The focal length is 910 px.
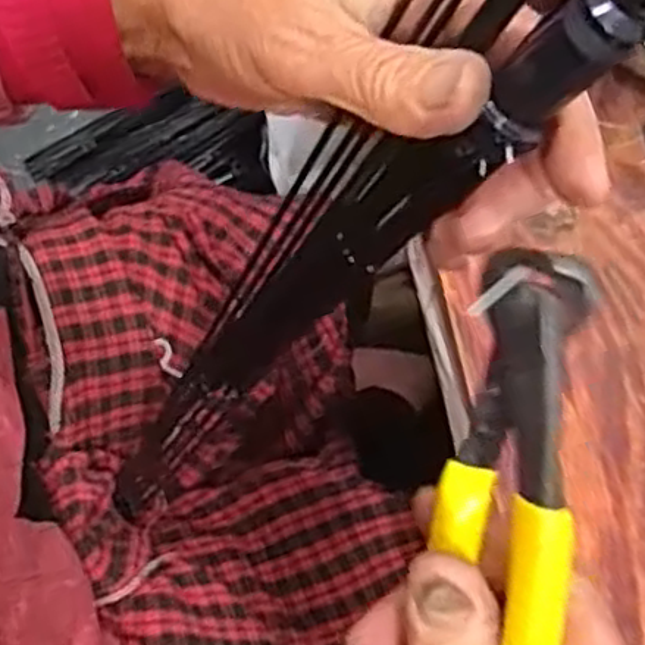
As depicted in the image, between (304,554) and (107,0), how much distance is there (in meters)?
0.42

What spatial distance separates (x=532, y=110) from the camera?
0.760 ft

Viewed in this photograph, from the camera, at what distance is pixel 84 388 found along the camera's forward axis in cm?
55.5

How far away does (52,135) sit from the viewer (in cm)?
120.8

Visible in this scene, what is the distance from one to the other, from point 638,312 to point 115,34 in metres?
0.28

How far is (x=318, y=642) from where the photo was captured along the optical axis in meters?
0.59

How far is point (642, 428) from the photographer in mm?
443

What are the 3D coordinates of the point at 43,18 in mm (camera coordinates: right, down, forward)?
(-93, -102, 286)

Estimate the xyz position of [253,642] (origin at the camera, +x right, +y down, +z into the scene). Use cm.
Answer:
(-4.4, 18.6, 56.2)

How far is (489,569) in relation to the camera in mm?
260

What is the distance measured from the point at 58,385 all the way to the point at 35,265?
8.6 centimetres

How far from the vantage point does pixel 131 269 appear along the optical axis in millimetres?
591

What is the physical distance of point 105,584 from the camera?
51.7 cm

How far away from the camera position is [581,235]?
0.45m

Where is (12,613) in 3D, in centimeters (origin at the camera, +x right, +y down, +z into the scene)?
(-13.9, 12.8, 40.4)
